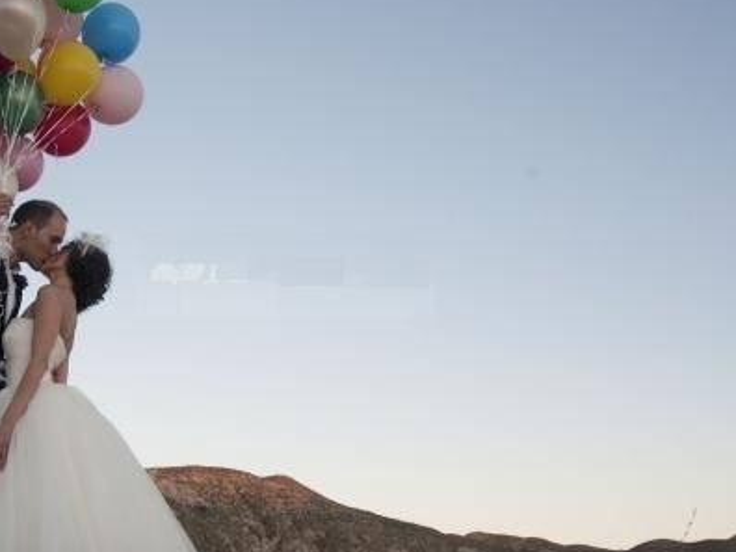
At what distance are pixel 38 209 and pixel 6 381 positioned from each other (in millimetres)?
1116

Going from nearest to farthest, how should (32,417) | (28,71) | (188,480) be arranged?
(32,417)
(28,71)
(188,480)

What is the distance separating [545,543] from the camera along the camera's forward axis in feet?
262

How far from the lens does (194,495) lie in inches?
2156

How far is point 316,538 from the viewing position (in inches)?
2119

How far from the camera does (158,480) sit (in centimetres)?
5487

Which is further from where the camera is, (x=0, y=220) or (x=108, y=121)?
(x=108, y=121)

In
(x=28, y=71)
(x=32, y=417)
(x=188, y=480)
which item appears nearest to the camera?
(x=32, y=417)

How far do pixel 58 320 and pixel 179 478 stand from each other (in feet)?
176

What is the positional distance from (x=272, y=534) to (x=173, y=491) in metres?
5.92

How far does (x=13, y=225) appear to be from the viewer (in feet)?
19.6

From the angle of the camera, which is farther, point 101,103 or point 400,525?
point 400,525

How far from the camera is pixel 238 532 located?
51.5 meters

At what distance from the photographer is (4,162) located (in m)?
6.54

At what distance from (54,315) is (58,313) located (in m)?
0.04

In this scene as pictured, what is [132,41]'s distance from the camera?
751 centimetres

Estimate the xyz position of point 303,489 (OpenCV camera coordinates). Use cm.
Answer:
(-406, 1341, 6227)

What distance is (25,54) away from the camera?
21.8 feet

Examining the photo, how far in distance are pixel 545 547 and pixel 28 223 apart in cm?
7392

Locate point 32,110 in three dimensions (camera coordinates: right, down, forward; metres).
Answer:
(-2.33, -1.15, 6.74)

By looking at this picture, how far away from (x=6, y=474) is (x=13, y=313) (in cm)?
124

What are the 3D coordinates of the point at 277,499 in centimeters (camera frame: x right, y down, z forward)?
(-533, 1313, 5830)

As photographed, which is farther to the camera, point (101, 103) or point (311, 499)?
point (311, 499)
